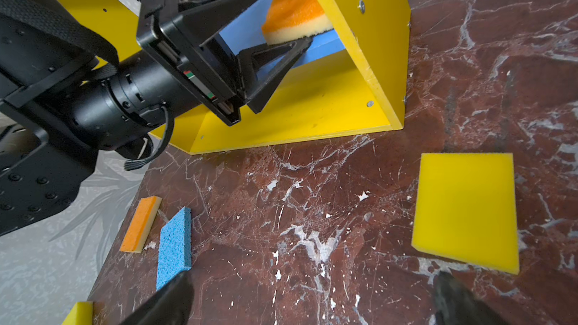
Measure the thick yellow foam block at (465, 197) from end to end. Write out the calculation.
Physical size ≈ 8.5 cm
Edge pixels: (465, 153), (465, 261)
Size in pixels = 261 - 153 = 108 px
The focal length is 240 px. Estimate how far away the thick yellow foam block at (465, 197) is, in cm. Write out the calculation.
Distance from the camera = focal length * physical size / size in pixels = 240 * 8.5 / 108 = 18.9 cm
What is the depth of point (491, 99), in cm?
24.9
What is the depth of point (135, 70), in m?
0.187
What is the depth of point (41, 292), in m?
0.564
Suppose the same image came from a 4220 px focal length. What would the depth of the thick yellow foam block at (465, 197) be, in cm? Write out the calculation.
Distance from the camera = focal length * physical size / size in pixels = 4220 * 8.5 / 108 = 332.1 cm
